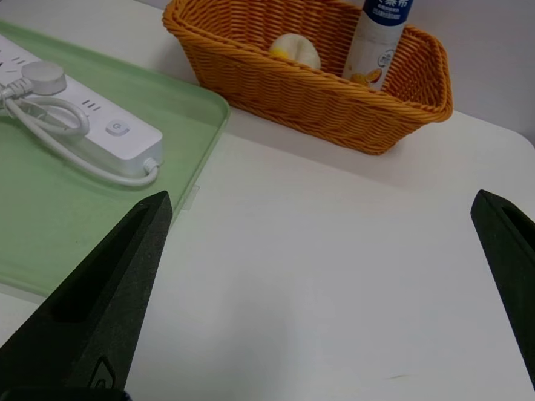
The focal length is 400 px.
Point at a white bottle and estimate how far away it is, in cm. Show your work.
Location: (368, 37)
Opposite edges: (355, 32), (396, 45)
Size in pixels = √((396 - 355)² + (45 - 32)²) = 43 px
True size ≈ 4.6 cm
Distance from the camera = focal length · true size / size in pixels = 400 · 4.6 / 43 = 42.8 cm
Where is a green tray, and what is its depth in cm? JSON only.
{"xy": [5, 215], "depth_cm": 28.8}
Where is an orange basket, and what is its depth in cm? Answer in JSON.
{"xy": [359, 117], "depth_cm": 39.6}
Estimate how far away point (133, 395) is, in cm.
23.7
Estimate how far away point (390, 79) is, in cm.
51.6
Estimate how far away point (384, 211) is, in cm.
39.8
